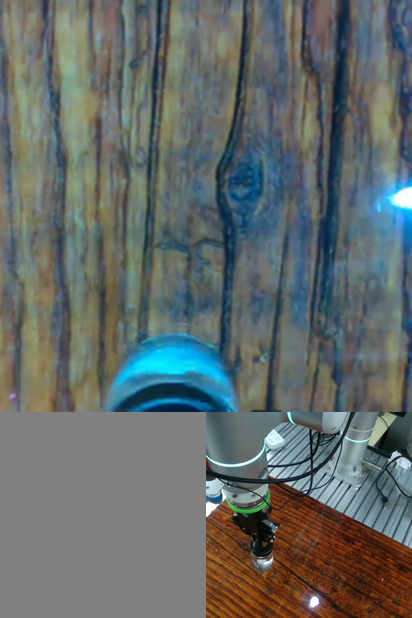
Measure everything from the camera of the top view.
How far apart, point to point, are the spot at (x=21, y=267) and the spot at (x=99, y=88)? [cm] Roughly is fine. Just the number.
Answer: 10
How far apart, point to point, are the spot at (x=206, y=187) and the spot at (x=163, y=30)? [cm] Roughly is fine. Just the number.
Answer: 8
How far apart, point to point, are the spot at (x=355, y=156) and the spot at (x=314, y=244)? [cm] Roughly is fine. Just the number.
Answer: 5
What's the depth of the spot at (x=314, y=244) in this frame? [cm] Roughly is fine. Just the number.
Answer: 39
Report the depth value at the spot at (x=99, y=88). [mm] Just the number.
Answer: 379
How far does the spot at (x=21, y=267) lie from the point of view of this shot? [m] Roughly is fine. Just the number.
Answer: 0.39
